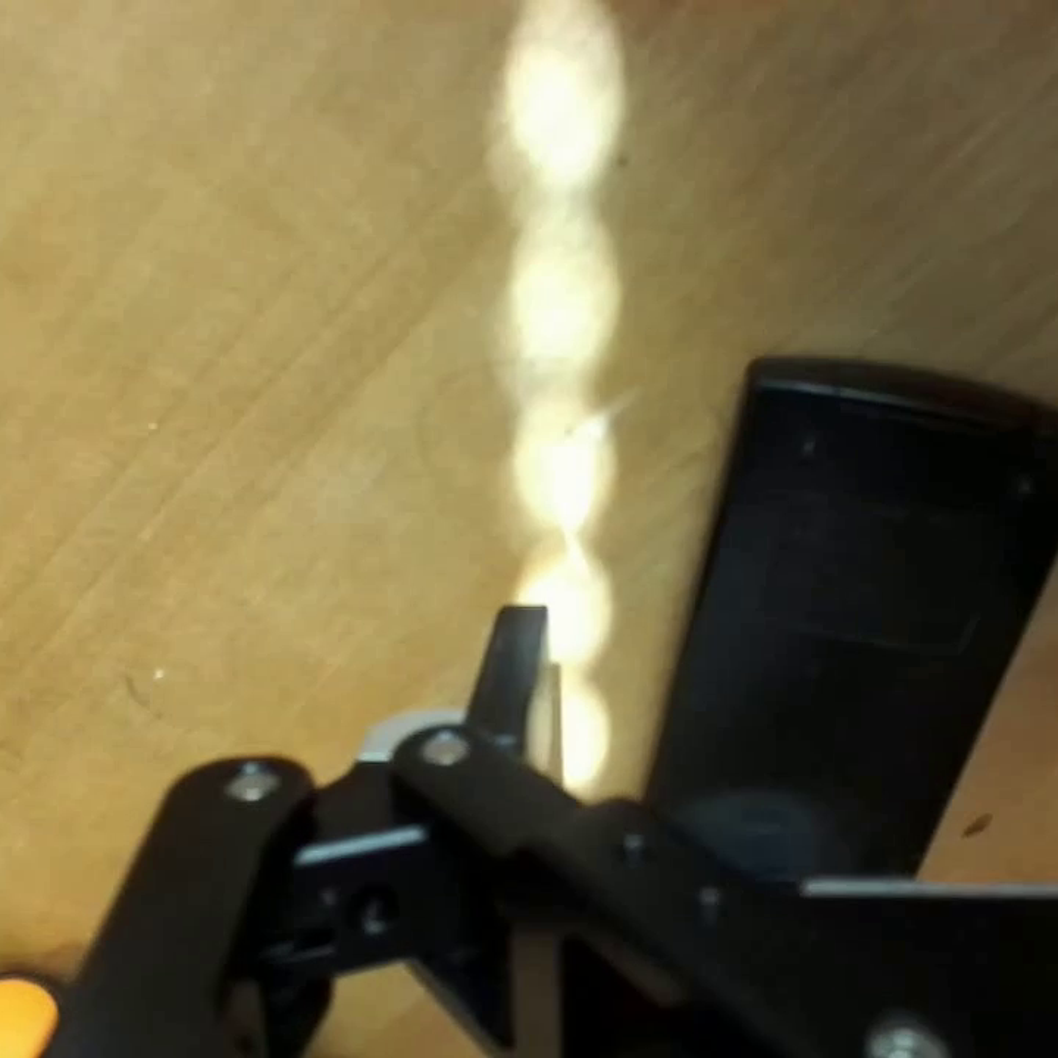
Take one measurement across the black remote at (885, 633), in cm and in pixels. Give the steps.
Real size ≈ 5.0 cm
Opposite edges: (696, 586), (1009, 664)
Size in pixels = √((1009 − 696)² + (664 − 586)²) = 323 px
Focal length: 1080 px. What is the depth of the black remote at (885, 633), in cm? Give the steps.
Depth = focal length × real size ÷ size in pixels = 1080 × 5.0 ÷ 323 = 16.7 cm
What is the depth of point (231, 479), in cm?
16.6
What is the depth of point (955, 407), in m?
0.152
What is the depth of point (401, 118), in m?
0.140
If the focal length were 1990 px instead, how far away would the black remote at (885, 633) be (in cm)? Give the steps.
Depth = focal length × real size ÷ size in pixels = 1990 × 5.0 ÷ 323 = 30.8 cm
